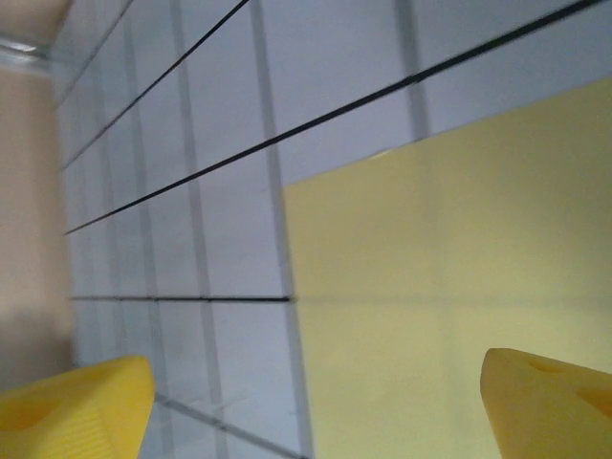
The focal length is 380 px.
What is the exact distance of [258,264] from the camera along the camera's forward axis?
0.836 ft

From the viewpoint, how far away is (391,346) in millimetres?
185

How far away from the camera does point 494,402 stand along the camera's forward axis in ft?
0.287

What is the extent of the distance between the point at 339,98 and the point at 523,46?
0.287 ft

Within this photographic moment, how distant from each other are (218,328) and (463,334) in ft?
0.632

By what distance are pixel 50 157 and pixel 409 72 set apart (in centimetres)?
69.4

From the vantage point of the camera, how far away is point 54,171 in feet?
2.152

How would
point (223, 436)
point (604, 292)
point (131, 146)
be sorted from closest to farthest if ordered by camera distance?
point (604, 292)
point (223, 436)
point (131, 146)

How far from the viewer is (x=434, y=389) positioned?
0.170 metres

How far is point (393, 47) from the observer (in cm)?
17.6

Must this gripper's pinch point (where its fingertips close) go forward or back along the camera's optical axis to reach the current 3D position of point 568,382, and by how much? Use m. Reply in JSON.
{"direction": "back", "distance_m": 0.022}

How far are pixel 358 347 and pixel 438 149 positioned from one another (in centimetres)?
10.7

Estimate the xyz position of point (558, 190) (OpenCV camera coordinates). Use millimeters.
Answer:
(90, -15, 134)

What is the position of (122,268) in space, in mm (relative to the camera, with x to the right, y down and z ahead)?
(-208, 39, 427)

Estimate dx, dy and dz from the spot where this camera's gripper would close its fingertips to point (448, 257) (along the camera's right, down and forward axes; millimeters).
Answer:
(59, -24, 70)

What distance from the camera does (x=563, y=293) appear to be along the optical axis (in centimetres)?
13.4

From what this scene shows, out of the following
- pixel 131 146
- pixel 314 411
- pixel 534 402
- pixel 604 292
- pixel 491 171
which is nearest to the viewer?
pixel 534 402

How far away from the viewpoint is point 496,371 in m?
0.086

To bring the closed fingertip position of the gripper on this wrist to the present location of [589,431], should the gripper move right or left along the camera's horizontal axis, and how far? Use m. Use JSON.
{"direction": "right", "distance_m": 0.042}

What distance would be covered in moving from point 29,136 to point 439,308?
0.735 m

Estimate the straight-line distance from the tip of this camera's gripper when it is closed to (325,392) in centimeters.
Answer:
13.7

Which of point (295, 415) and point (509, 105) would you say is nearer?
point (509, 105)

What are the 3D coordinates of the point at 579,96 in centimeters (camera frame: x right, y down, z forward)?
(9.4, -4.7, 12.8)

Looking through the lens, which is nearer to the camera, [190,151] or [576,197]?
[576,197]

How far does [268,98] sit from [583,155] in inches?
6.85

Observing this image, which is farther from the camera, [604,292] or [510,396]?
[604,292]

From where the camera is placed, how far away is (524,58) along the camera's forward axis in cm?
13.9
